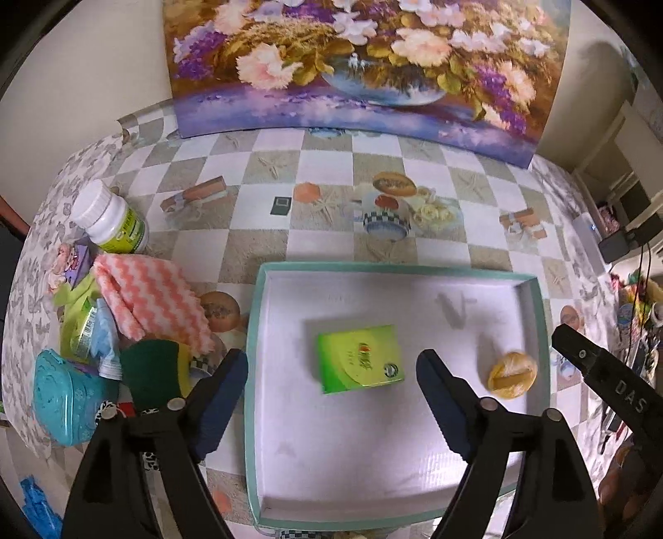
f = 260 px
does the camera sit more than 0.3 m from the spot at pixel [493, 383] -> No.
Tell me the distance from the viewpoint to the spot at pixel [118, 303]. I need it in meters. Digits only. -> 0.177
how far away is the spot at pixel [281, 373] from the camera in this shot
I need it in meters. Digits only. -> 0.208
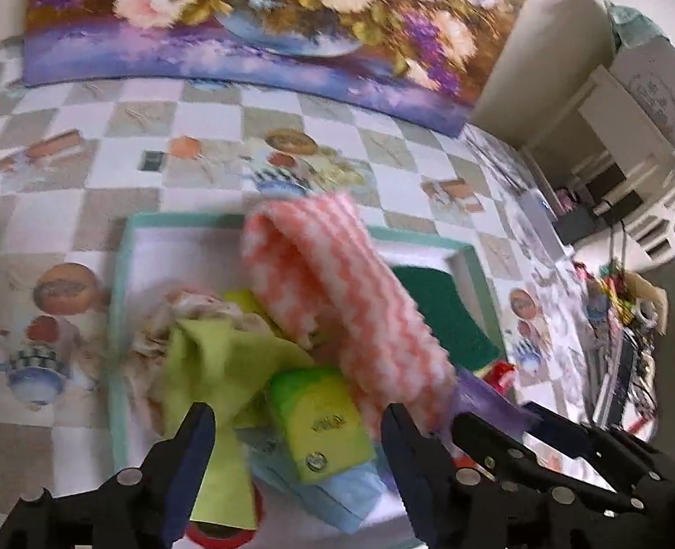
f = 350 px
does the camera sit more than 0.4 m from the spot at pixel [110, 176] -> No.
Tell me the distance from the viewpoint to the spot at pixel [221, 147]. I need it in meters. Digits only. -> 0.291
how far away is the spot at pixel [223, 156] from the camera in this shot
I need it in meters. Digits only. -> 0.286
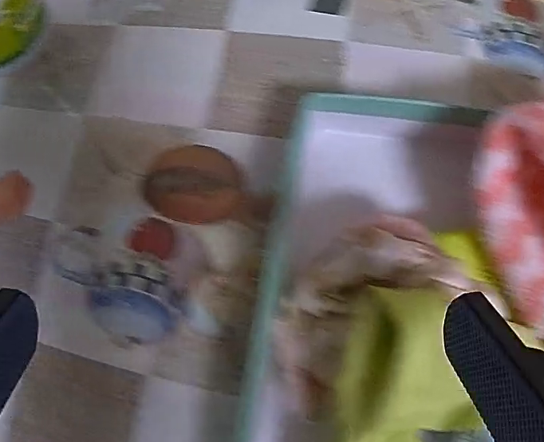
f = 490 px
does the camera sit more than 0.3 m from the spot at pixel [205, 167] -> No.
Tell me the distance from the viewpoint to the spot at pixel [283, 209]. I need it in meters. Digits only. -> 0.198
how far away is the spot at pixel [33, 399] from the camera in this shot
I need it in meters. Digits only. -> 0.212
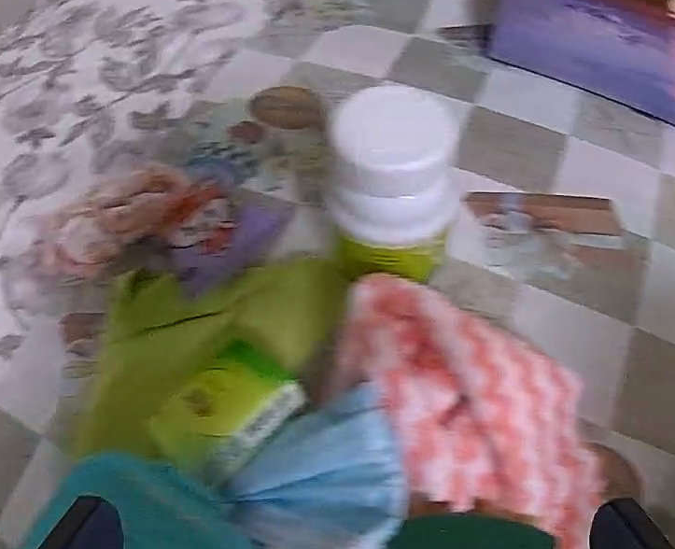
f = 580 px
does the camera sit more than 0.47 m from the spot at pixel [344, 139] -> No.
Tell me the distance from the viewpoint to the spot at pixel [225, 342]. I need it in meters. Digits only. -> 0.290
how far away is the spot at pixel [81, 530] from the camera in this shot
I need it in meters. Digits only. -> 0.089
